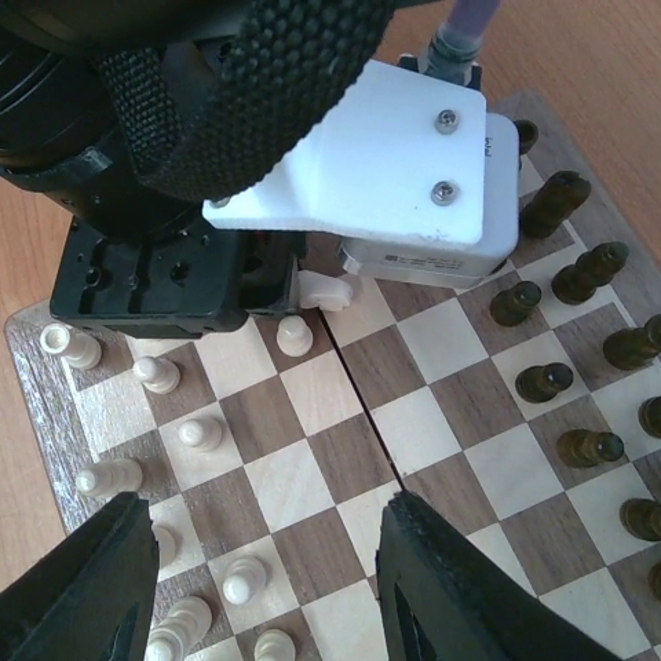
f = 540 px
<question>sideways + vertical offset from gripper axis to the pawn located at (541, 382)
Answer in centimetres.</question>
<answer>Shift 10.7 centimetres right and 3.7 centimetres down.</answer>
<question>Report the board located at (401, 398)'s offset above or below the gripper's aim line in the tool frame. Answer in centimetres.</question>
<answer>You'd move 5.6 centimetres down.</answer>
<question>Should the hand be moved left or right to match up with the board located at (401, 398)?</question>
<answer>I'm going with right.</answer>
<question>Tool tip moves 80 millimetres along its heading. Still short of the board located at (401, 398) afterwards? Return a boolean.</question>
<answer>True</answer>
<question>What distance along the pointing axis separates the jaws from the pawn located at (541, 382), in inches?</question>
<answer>4.3 inches forward.</answer>
